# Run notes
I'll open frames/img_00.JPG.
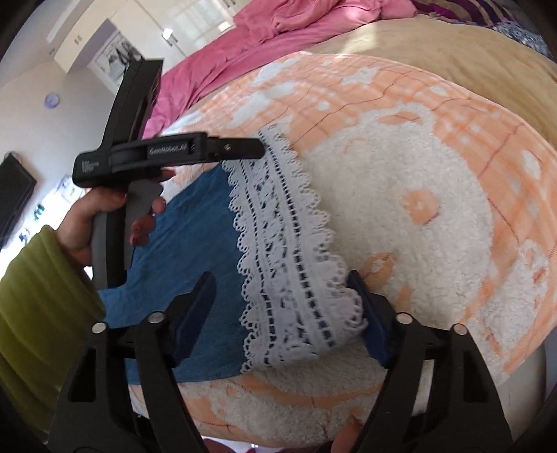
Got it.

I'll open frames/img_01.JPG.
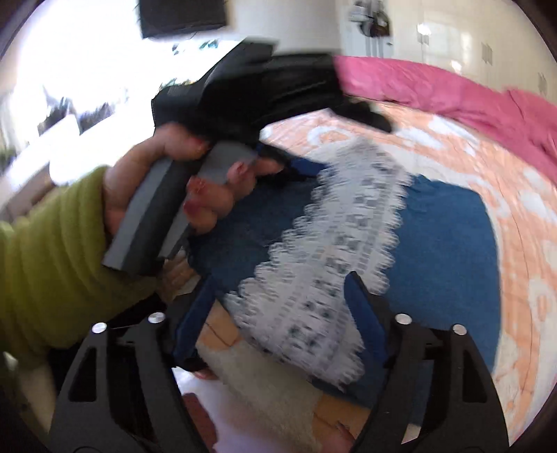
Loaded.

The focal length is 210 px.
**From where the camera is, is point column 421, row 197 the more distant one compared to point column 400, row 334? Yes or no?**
yes

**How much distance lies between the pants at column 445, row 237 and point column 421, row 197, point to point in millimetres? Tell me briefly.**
They're about 49 millimeters apart.

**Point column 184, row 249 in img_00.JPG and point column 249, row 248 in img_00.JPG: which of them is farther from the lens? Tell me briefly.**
Point column 184, row 249 in img_00.JPG, by depth.

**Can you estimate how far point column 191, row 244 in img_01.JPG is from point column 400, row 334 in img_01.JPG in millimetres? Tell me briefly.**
Approximately 165 millimeters.

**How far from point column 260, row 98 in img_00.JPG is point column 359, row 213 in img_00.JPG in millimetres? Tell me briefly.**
Estimated: 304 millimeters.

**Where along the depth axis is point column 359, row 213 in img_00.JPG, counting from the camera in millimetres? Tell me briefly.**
Point column 359, row 213 in img_00.JPG sits about 126 millimeters away.

